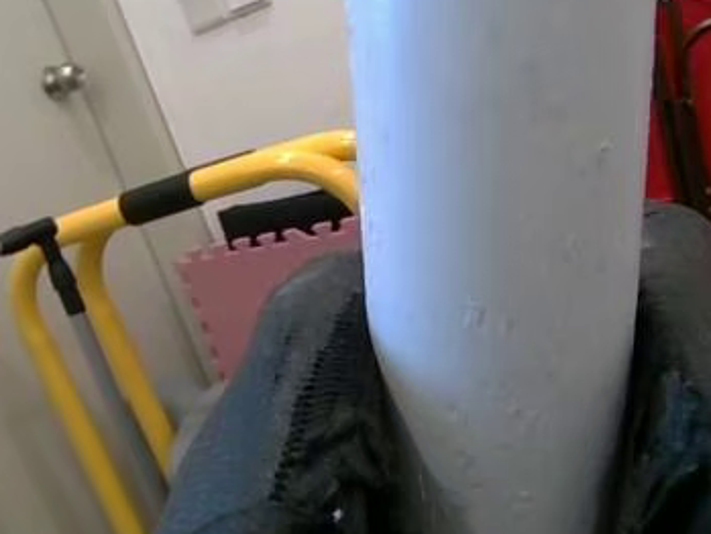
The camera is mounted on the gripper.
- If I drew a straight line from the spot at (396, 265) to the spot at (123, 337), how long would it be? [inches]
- About 45.7 inches.
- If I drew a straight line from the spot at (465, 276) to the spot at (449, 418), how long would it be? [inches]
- About 0.5 inches.
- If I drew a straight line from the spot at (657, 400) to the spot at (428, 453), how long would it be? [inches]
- About 0.7 inches.
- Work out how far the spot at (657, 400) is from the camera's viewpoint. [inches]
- The camera is 2.5 inches from the spot at (657, 400).
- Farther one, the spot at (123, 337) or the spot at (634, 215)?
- Farther: the spot at (123, 337)
